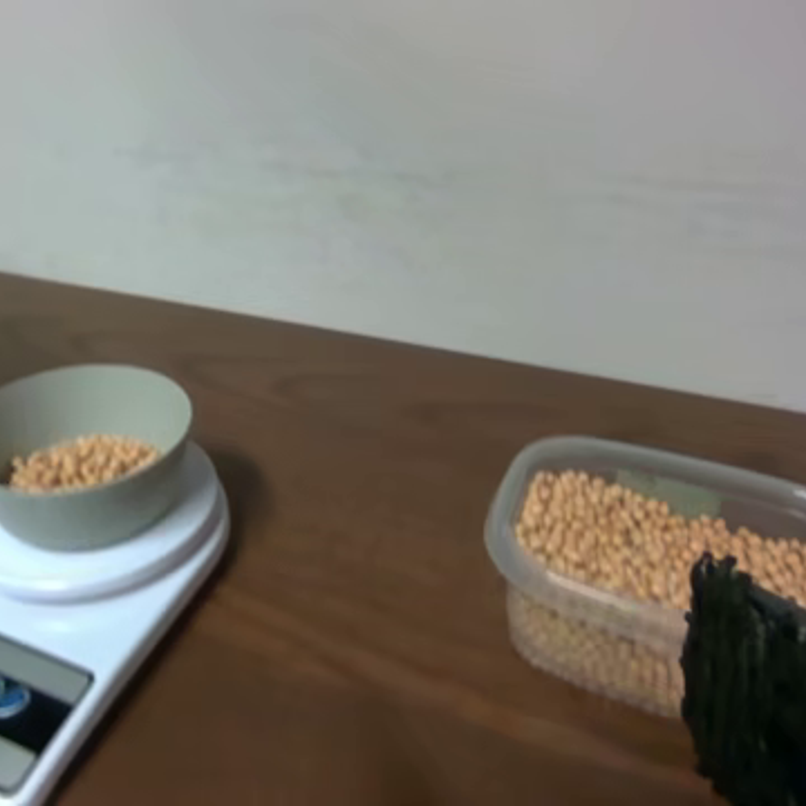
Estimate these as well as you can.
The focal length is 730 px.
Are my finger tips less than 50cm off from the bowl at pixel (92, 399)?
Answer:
yes
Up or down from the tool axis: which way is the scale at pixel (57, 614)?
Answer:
down
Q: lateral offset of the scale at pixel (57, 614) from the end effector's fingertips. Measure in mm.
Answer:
117mm to the left
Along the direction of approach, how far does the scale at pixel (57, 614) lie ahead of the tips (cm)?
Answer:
19.7cm
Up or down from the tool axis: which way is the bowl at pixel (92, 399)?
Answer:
down
